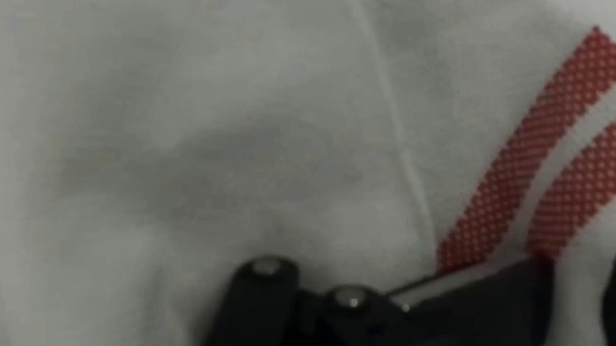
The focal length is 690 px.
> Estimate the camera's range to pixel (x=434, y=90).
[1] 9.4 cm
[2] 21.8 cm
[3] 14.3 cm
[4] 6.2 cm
3
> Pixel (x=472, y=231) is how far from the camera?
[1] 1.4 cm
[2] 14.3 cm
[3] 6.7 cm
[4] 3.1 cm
2
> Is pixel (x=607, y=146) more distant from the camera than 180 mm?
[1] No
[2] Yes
1
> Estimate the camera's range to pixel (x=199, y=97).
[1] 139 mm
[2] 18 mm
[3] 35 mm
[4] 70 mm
1
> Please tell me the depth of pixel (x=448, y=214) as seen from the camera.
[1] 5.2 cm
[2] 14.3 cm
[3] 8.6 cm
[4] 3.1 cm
2
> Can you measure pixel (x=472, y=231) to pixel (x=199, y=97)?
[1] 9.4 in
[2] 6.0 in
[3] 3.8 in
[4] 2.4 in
4
